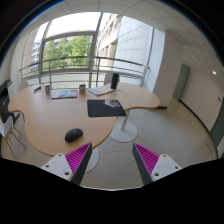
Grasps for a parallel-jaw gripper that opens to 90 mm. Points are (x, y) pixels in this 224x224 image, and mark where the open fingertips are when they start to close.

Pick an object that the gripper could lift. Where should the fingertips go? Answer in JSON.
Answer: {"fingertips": [[62, 137], [77, 141]]}

